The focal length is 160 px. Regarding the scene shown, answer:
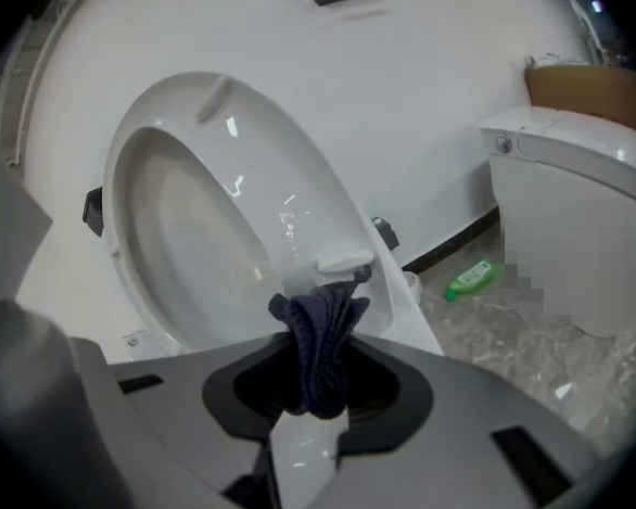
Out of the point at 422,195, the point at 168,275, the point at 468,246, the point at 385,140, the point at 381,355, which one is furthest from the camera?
the point at 468,246

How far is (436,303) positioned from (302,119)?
29.47 inches

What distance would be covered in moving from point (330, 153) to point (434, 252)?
56.8 cm

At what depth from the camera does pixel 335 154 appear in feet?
1.370

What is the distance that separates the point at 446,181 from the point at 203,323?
775 millimetres

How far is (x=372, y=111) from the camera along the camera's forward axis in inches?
14.02

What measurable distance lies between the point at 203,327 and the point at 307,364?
0.230m

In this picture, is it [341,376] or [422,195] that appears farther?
[422,195]

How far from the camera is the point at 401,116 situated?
0.361 m

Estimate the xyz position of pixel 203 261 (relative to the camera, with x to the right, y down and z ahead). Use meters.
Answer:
(-0.152, 0.009, 0.192)

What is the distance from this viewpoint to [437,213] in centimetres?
52.2

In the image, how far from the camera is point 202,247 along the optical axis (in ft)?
0.610

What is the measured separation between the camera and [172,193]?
0.160 meters

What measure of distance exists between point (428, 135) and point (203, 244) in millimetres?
642

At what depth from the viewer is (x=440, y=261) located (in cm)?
63.0

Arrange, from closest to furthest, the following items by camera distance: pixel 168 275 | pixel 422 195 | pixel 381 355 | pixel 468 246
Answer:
pixel 381 355 → pixel 168 275 → pixel 422 195 → pixel 468 246

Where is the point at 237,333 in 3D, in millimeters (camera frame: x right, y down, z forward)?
(-122, 120, 220)

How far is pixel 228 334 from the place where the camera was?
0.725 ft

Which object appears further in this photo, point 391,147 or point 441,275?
point 441,275

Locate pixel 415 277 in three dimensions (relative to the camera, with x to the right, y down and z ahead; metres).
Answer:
(0.370, 0.088, 0.568)

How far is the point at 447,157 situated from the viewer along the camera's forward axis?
420mm

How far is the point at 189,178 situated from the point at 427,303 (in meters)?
0.747

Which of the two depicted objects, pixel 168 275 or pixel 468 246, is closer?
pixel 168 275
